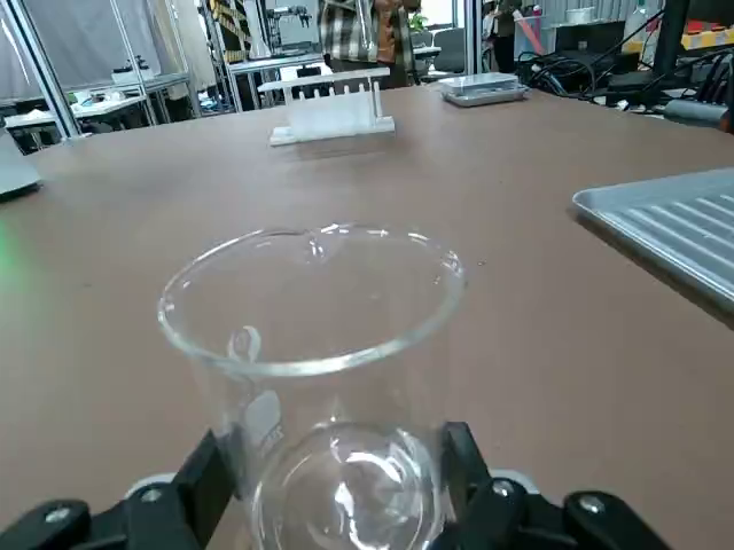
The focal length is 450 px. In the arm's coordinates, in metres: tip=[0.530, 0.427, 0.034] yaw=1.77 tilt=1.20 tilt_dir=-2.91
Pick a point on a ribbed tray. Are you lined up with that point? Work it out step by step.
Ribbed tray: at (677, 218)
Spot straight below the gripper: (346, 446)
Offset right in the picture ≈ 0.245 m
Offset up in the picture ≈ 0.207 m
Picture right, in the arm's axes = (cos(yaw), sin(yaw)) = (cos(1.77), sin(1.77)) = (-0.198, 0.980)
Picture up, in the arm's axes = (-sin(yaw), cos(yaw)) = (-0.980, -0.198)
Move = offset right × picture right + offset up × picture up = 0.245 × (-0.198, 0.980) + 0.207 × (-0.980, -0.198) = (-0.251, 0.199) m
Target = tip + move = (0.530, 0.427) + (-0.251, 0.199) = (0.279, 0.626) m
Length of the move = √((-0.251)² + 0.199²) = 0.320 m
Lined up (within 0.02 m)? 0.320 ≥ 0.02, so no
